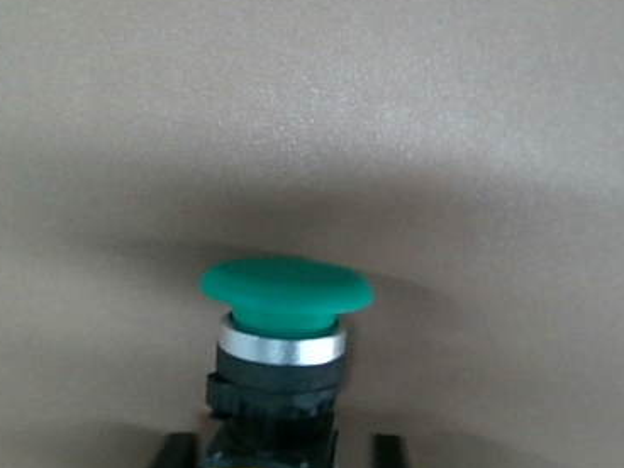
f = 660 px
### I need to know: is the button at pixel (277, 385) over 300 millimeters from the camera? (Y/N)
N

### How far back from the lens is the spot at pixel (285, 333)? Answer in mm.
The depth of the spot at pixel (285, 333) is 140 millimeters.

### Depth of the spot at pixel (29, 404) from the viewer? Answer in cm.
The spot at pixel (29, 404) appears at a camera distance of 17.2 centimeters.

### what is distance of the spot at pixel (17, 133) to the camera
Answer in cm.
The camera sees the spot at pixel (17, 133) at a depth of 16.4 centimeters.

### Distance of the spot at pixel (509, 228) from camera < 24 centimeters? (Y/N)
Y

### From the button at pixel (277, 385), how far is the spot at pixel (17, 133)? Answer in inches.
From the button at pixel (277, 385) to the spot at pixel (17, 133) it is 3.6 inches.

